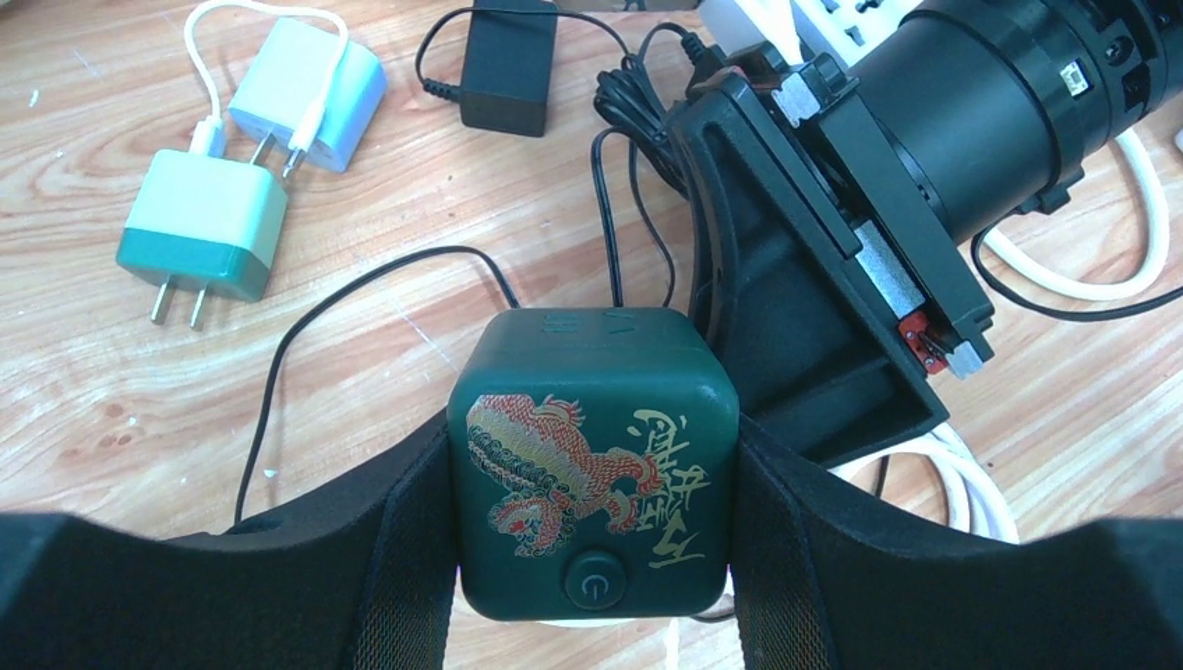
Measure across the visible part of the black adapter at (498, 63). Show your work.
True span ≈ 3.3 cm
Opposite edges: (465, 60), (550, 70)
Apparent span = sqrt((550 - 465)^2 + (70 - 60)^2) = 86 px
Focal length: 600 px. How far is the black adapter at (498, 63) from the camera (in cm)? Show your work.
Depth = focal length * true span / apparent span = 600 * 3.3 / 86 = 23.0 cm
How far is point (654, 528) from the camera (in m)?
0.117
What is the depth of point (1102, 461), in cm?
26.5
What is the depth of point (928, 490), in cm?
24.9
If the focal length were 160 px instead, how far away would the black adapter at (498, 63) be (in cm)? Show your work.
Depth = focal length * true span / apparent span = 160 * 3.3 / 86 = 6.1 cm
